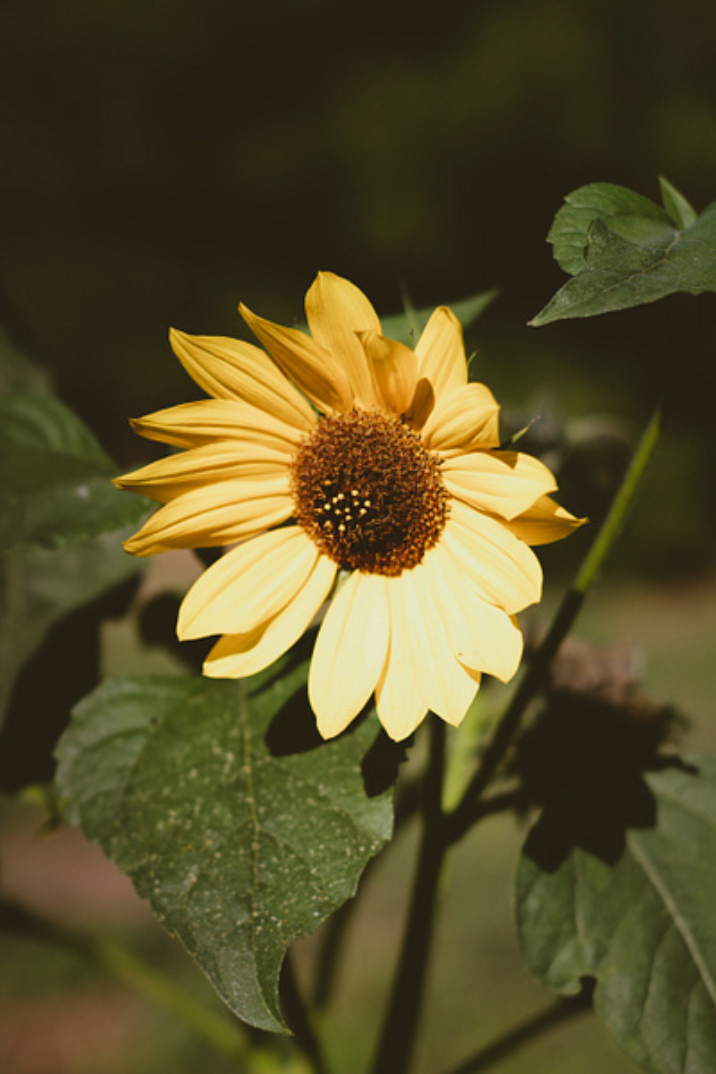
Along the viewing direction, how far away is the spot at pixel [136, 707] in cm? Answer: 33.6 centimeters
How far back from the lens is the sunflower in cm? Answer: 33.0 centimeters
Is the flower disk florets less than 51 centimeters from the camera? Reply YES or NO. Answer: YES
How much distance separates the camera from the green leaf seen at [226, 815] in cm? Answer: 29.9 centimeters
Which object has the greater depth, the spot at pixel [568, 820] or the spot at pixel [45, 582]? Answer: the spot at pixel [45, 582]
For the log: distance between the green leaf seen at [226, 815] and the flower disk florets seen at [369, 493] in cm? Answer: 8.4 centimeters
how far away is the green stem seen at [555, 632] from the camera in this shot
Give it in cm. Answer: 31.2 centimeters
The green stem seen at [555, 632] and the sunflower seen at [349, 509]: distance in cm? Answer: 5.5 centimeters
